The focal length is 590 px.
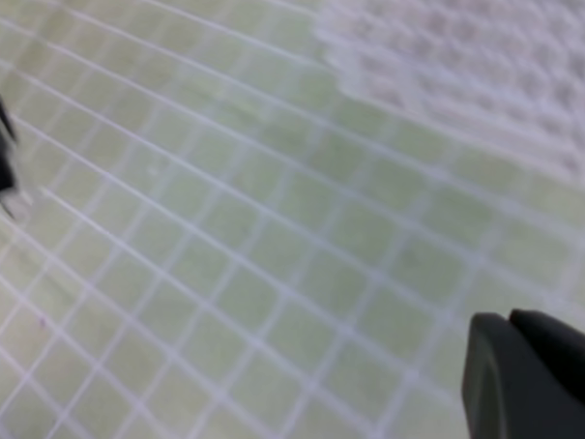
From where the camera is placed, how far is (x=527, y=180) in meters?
0.37

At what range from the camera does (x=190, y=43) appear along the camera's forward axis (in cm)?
50.9

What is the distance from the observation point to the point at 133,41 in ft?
1.75

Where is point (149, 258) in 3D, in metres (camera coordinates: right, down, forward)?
(-0.107, 0.029, 0.439)

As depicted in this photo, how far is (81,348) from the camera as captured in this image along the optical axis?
428mm

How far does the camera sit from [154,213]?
454 millimetres

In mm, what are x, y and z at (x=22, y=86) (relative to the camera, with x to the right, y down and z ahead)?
(-253, -125, 557)

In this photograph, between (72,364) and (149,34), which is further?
(149,34)

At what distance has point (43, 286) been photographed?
46.0cm

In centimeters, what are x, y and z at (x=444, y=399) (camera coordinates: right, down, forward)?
(8.7, 10.4, 34.0)

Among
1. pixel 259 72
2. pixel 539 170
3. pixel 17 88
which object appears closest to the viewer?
pixel 539 170

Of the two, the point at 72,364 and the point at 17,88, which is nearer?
the point at 72,364

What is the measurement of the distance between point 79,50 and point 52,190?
5.69 inches

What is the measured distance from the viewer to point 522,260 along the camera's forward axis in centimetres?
35.6

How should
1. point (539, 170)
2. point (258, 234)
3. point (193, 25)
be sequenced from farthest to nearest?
1. point (193, 25)
2. point (258, 234)
3. point (539, 170)

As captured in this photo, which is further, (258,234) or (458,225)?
(258,234)

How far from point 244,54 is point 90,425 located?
0.30m

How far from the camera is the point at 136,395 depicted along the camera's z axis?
0.40 m

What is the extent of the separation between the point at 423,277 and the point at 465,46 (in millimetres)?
159

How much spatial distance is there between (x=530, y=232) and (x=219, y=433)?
23.0 cm

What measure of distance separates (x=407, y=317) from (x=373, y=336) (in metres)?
0.02

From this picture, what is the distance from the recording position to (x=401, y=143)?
409 mm

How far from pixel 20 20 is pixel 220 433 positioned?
46.4 centimetres
